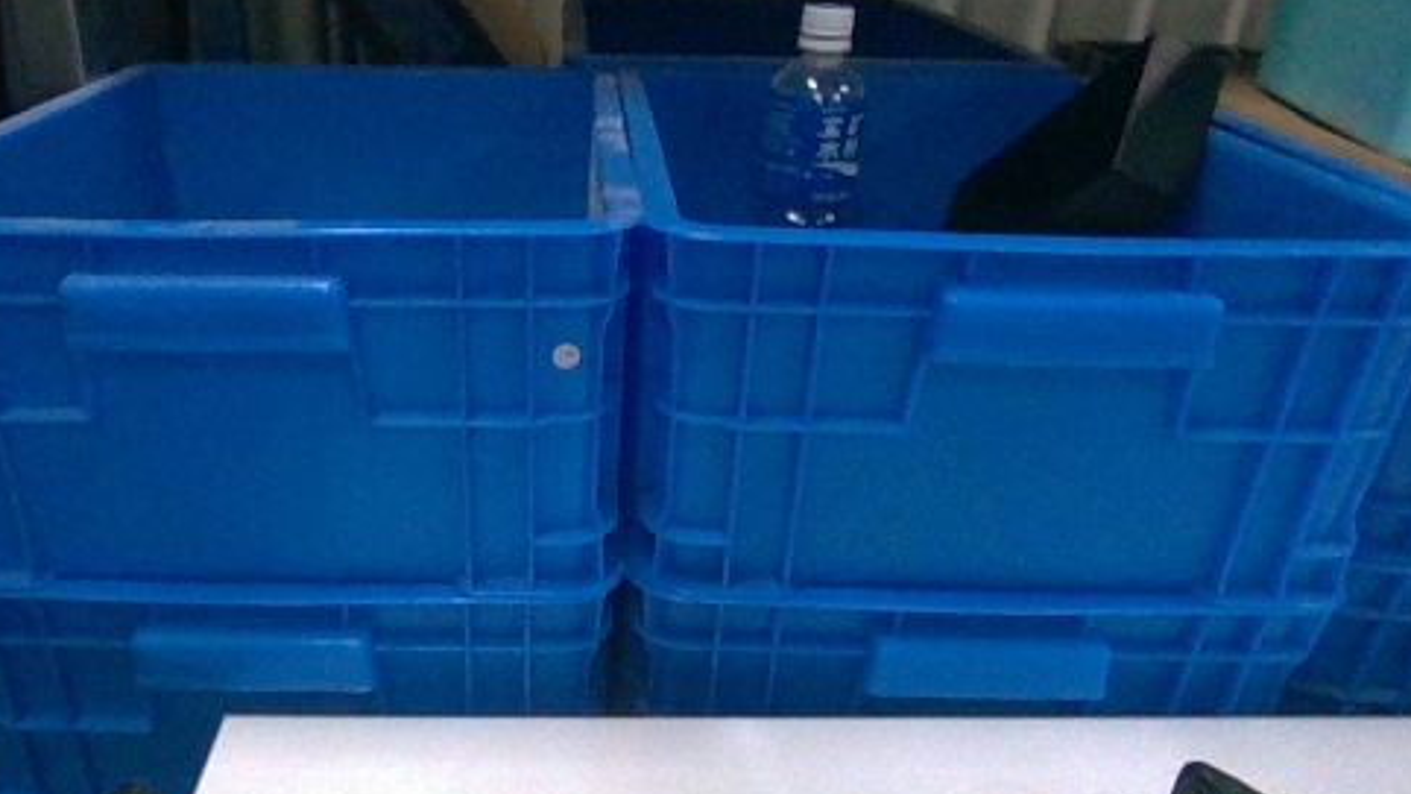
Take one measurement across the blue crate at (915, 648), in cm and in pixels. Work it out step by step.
True span: about 30.3 cm
Endpoints: (624, 648), (1310, 648)
Span in pixels = 1310 - 624 = 686 px
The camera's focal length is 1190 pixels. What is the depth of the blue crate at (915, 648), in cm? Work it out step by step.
Depth = focal length * true span / span in pixels = 1190 * 30.3 / 686 = 52.6 cm
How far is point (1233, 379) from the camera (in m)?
0.452
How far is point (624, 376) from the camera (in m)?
0.490
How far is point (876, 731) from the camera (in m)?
0.505
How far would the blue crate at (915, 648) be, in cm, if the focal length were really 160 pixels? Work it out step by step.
Depth = focal length * true span / span in pixels = 160 * 30.3 / 686 = 7.1 cm
